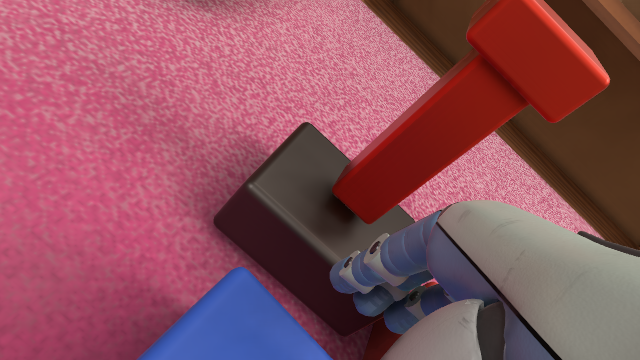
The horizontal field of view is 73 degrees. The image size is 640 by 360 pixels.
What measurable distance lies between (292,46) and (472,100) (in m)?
0.315

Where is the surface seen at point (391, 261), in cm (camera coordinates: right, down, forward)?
(2.3, 2.6, 13.9)

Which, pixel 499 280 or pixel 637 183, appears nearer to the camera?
pixel 499 280

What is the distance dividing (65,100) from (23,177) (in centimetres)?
6.4

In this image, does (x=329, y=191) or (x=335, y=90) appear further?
(x=335, y=90)

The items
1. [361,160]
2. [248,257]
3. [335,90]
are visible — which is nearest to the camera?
[361,160]

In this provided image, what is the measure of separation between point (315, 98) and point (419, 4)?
4.723 feet

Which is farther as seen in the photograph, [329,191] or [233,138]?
[233,138]

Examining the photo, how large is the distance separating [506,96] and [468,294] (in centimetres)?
14.9

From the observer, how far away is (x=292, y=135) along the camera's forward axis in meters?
0.306

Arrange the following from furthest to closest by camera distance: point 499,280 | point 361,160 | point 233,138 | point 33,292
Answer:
point 233,138 → point 361,160 → point 33,292 → point 499,280

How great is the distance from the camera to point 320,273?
264 millimetres

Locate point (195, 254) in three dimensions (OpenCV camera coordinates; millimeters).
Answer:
(-75, 45, 260)

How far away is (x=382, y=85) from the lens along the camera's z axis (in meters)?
0.581

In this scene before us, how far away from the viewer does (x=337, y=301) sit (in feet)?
0.888

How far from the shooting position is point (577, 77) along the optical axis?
187 mm

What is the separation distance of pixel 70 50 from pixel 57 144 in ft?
0.272

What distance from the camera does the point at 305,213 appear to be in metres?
0.264

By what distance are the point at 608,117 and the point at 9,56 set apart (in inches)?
75.51

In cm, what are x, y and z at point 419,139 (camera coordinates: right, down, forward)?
(5.4, -2.2, 23.4)

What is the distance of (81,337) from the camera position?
19.9 centimetres

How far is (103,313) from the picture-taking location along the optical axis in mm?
211

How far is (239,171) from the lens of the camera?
1.060 ft
